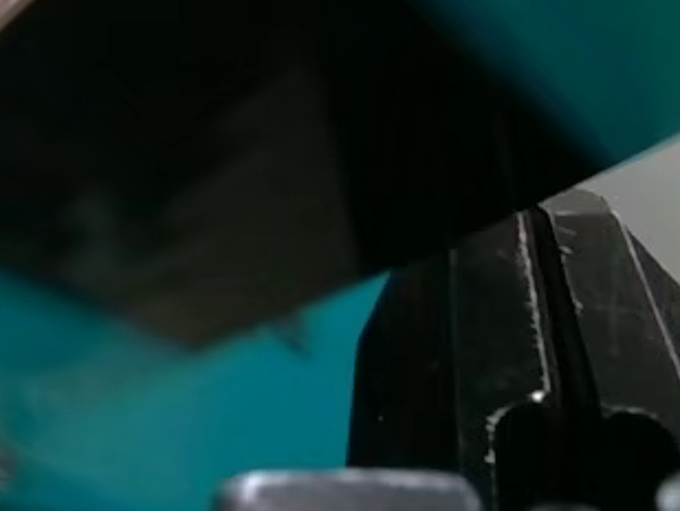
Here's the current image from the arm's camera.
Q: how far between the point at (560,219) and the point at (386,428)
(Unit: inches)
A: 1.0 inches
Q: how far between the point at (322,494) and the point at (654,327)
(Unit: inches)
A: 1.3 inches
Q: how far between the point at (527,399) and the point at (637,373)
(Unit: inches)
A: 0.4 inches
